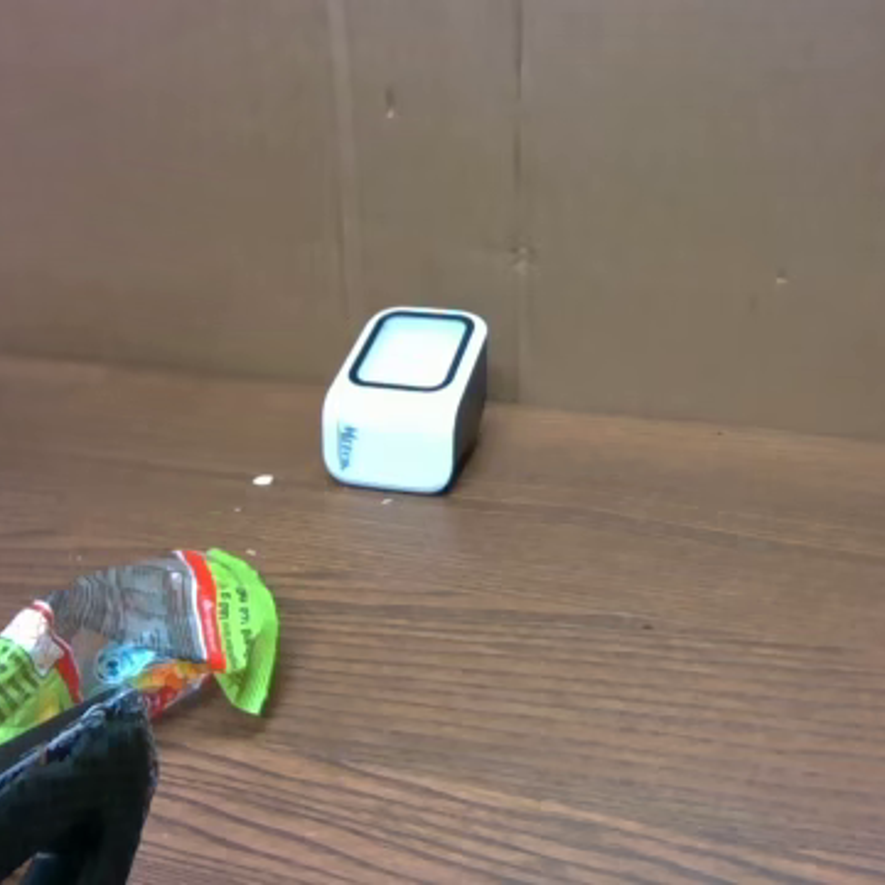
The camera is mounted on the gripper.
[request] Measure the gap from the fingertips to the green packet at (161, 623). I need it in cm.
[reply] It's 29.0 cm.
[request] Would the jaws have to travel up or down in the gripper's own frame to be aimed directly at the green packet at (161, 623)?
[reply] You'd move down.
